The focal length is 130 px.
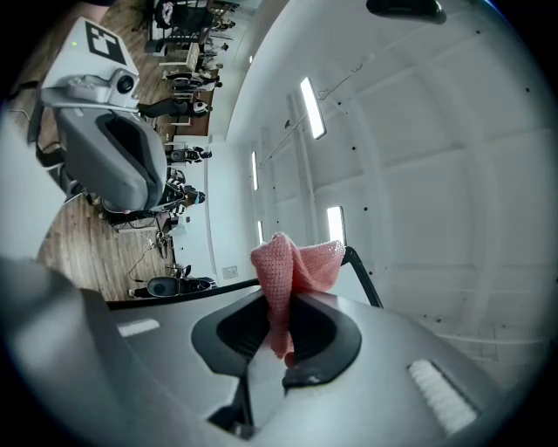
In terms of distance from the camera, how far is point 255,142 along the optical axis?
4.469 meters

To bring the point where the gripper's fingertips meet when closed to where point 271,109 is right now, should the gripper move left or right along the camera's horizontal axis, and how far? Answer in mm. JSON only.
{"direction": "left", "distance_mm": 260}

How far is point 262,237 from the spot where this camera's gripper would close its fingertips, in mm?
3575

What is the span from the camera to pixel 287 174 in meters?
3.263

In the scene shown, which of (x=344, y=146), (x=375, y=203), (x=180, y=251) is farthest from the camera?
(x=180, y=251)

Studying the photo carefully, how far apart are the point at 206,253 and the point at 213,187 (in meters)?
2.276

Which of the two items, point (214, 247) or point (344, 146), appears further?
point (214, 247)

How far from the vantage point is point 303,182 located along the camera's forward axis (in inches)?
103.39

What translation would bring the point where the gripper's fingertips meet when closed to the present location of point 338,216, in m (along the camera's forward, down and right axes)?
(1.255, -0.114, 0.636)

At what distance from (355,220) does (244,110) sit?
12.918 ft

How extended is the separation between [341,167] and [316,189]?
2.219ft

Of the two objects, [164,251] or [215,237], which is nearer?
[164,251]

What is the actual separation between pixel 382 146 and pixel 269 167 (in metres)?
3.089

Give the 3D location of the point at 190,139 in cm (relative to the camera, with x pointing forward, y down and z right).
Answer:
(375.9, -300.0, -329.1)

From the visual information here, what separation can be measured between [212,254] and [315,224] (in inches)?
140.94

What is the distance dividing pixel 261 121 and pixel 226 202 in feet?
9.581

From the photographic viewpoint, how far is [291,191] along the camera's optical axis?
125.10 inches

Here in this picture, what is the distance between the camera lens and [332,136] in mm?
2104

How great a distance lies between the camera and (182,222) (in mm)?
3142

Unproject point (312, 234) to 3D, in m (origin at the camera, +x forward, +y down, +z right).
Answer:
(2.636, 0.260, 0.646)

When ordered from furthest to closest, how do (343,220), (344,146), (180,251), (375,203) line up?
(180,251)
(344,146)
(375,203)
(343,220)

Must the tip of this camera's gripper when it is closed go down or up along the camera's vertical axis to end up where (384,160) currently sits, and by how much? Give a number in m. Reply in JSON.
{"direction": "up", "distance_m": 0.920}

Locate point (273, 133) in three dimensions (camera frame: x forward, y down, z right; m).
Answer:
(3.577, -2.712, -0.234)

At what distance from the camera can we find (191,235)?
12.638 ft

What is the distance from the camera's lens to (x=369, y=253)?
1.814m

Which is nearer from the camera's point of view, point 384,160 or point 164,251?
point 384,160

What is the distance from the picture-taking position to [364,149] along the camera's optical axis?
169.3 centimetres
